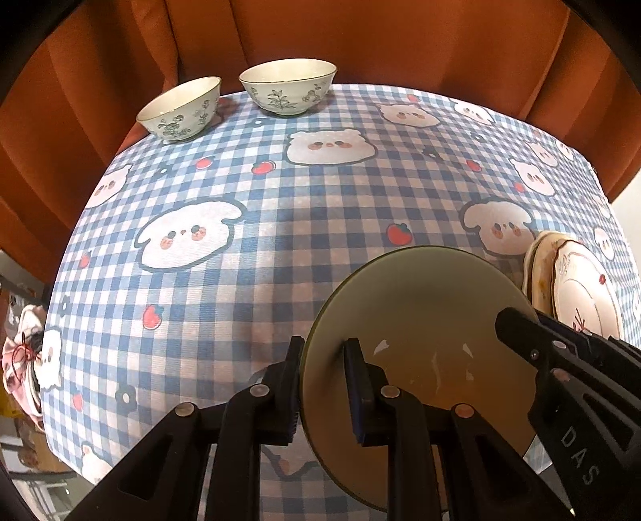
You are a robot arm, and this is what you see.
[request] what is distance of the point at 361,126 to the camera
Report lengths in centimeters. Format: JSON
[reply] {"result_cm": 27.6}
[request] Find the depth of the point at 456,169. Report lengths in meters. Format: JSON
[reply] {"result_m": 0.245}
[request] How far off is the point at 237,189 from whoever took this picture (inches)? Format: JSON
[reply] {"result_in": 8.8}
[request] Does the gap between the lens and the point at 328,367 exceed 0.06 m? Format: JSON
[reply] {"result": true}
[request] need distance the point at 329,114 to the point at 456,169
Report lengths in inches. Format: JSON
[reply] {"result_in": 7.3}
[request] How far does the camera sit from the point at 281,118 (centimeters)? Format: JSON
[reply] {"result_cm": 28.3}
